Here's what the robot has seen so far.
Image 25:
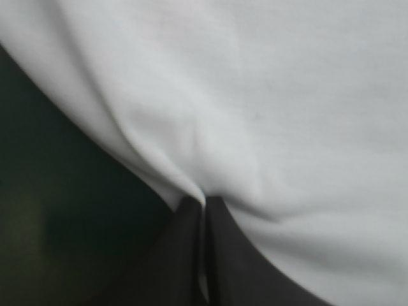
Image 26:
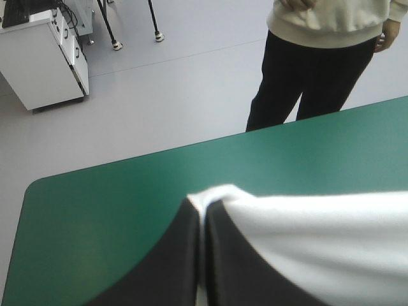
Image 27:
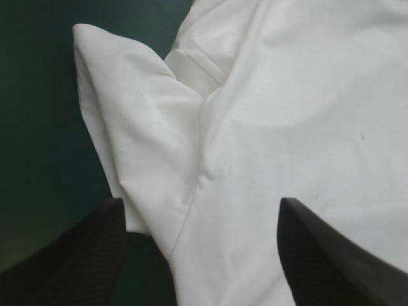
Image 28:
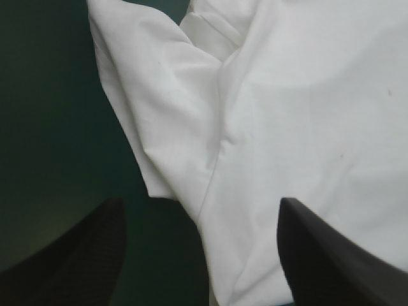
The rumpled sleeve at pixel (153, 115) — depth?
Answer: about 237 mm
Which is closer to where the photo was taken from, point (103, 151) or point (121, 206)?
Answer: point (121, 206)
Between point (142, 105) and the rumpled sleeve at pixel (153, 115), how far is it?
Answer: about 11 mm
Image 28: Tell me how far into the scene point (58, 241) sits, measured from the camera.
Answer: about 85 mm
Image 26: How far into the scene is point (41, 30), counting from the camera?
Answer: about 1870 mm
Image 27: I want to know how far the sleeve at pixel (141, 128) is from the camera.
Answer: about 233 mm
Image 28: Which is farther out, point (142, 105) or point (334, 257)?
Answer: point (142, 105)
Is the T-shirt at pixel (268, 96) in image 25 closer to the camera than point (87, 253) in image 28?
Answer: no
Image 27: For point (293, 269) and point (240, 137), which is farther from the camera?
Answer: point (240, 137)
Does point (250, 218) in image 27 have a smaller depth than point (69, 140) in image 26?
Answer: yes
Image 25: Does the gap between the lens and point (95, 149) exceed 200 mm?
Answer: no
